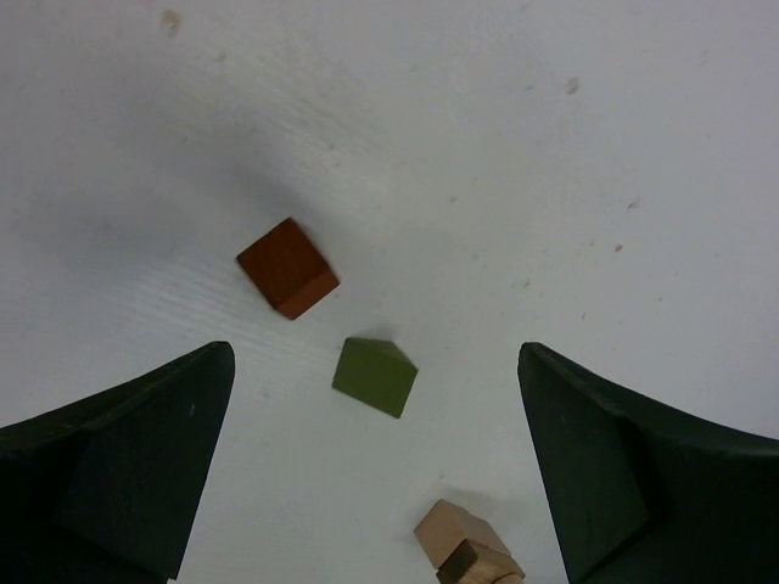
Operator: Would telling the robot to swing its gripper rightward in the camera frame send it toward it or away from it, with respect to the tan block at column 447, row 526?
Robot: toward it
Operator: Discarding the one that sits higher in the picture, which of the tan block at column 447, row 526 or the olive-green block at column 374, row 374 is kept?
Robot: the tan block
